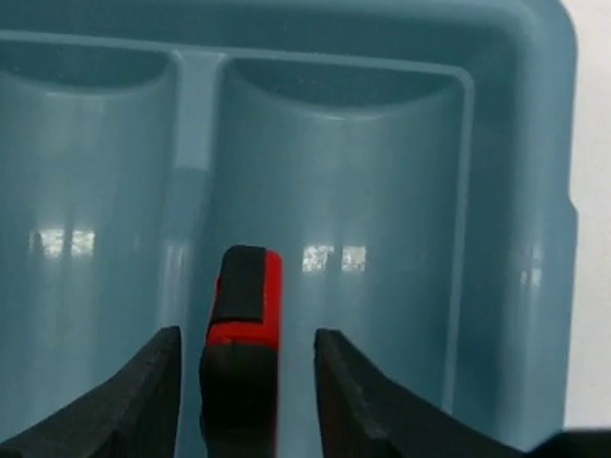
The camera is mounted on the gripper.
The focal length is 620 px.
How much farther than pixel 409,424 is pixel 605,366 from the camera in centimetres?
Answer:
22.5 centimetres.
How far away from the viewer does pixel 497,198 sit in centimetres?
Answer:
23.8 centimetres.
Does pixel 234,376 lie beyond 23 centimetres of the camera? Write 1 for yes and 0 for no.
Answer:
0
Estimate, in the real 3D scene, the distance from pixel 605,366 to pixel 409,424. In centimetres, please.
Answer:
26.5 centimetres.
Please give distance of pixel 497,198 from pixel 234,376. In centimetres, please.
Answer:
14.9 centimetres.
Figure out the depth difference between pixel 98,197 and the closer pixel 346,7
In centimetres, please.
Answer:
4.9 centimetres.
